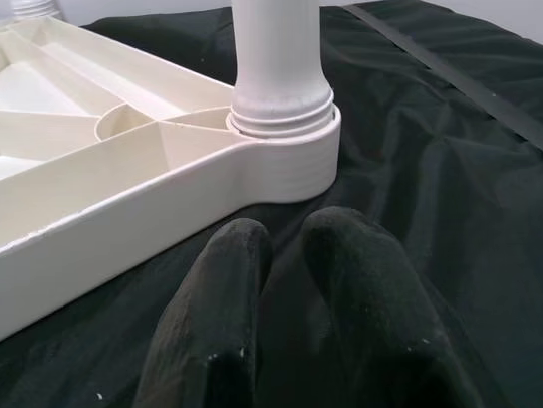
farther-by pixel x=26, y=370 vs pixel x=236, y=314 - 56mm
farther-by pixel x=95, y=4 vs pixel x=420, y=179 - 297mm
farther-by pixel x=60, y=162 vs pixel x=160, y=286 - 24mm
pixel x=6, y=333 camera depth - 125mm
distance between pixel x=160, y=286 and pixel x=26, y=370 - 45mm
